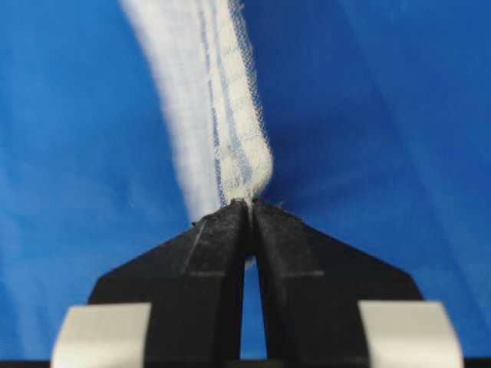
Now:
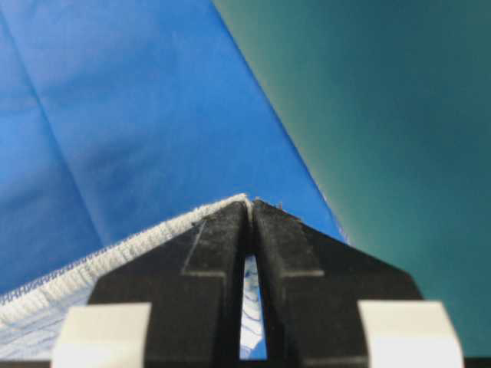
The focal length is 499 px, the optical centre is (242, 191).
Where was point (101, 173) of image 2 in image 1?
out of view
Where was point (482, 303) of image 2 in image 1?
out of view
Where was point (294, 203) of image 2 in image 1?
out of view
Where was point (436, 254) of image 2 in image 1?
out of view
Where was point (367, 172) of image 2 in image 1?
out of view
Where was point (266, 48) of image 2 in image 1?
out of view
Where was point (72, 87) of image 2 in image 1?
out of view
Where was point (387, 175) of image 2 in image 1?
out of view
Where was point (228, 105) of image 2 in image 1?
out of view
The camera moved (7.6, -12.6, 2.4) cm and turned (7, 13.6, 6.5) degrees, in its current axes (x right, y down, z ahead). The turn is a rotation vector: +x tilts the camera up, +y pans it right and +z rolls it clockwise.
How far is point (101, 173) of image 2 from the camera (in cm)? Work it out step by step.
Same point in image 1: out of view, so can't triangulate
Depth ≈ 37.7 cm
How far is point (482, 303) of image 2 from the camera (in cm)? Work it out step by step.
Same point in image 1: out of view, so can't triangulate
Depth ≈ 33.9 cm
